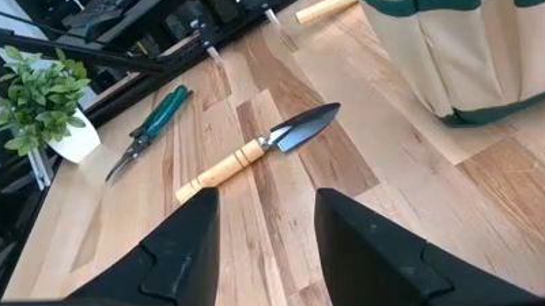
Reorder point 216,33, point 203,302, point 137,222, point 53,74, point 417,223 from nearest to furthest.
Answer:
point 203,302 < point 417,223 < point 137,222 < point 53,74 < point 216,33

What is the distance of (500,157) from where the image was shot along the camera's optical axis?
11.02 inches

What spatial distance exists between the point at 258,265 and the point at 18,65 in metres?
0.49

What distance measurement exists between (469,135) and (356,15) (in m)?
0.27

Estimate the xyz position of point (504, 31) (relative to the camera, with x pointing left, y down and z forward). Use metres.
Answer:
(-0.125, -0.066, 0.245)

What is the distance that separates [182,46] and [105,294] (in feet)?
2.40

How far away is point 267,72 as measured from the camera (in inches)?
21.39

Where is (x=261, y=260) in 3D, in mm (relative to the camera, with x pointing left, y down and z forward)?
(8, 75, 315)

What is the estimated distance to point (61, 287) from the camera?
417mm

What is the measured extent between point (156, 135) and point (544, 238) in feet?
1.48

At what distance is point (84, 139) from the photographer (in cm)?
63.1

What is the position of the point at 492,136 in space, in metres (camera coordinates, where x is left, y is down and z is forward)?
(-0.140, -0.011, 0.295)

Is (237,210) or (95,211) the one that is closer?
(237,210)

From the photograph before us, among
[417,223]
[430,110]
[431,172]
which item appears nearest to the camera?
[417,223]

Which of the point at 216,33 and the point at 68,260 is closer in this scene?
the point at 68,260

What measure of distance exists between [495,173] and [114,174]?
1.425ft

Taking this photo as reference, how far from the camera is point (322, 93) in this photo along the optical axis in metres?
0.44

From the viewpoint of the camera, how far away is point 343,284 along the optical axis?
9.0 cm

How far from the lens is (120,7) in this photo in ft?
3.57

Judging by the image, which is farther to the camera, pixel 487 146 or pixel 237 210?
pixel 237 210

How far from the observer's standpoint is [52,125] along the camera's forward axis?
1.922 ft

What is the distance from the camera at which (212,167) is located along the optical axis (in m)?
0.41

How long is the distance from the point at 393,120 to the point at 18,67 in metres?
0.52
